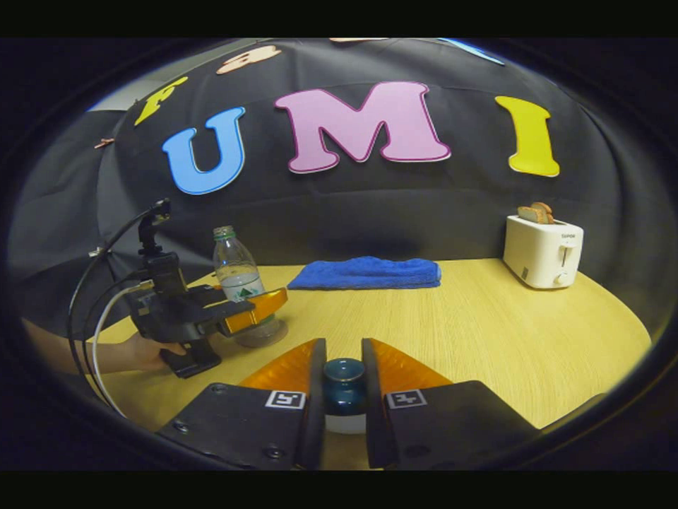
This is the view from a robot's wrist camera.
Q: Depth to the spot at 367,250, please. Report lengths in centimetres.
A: 61.7 cm
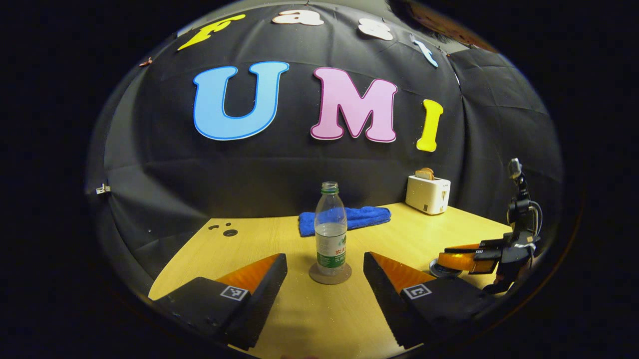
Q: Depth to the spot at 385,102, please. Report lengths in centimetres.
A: 33.1 cm
